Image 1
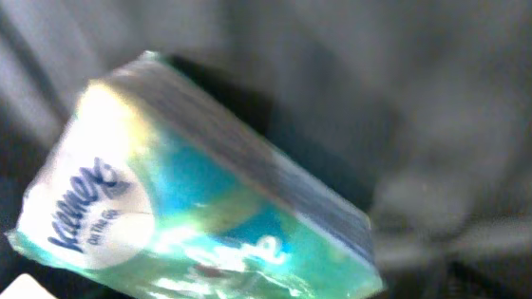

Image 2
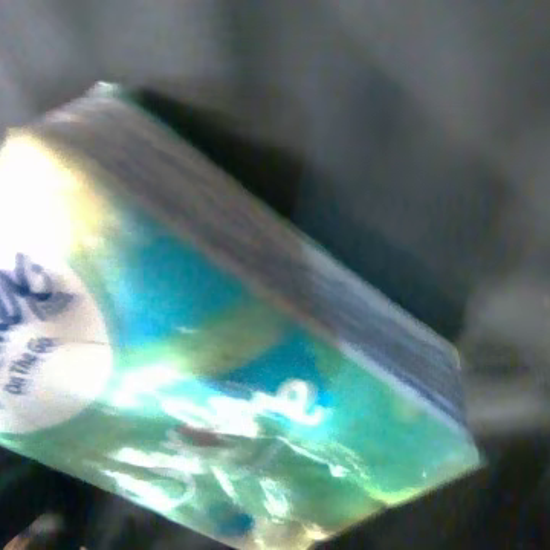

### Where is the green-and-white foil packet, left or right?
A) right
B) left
B)

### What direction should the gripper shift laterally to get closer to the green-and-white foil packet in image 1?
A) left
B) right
A)

